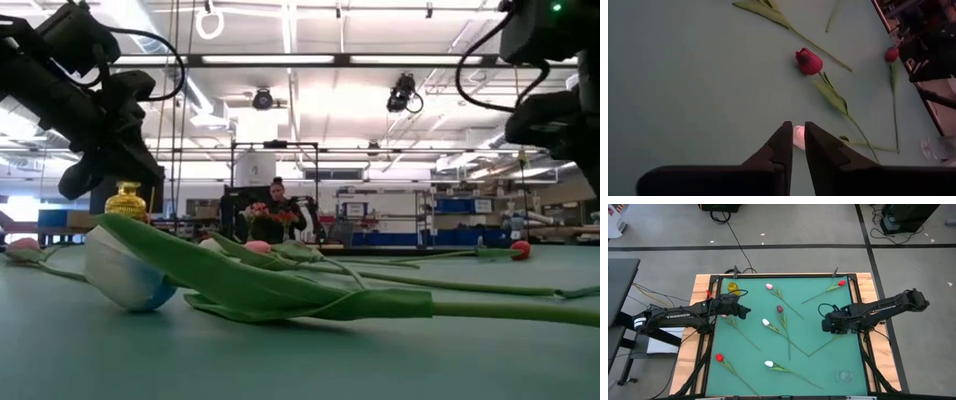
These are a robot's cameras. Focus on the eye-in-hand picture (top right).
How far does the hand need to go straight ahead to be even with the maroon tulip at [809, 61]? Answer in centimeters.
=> 17.5 cm
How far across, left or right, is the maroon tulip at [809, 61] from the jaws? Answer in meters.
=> right by 0.028 m
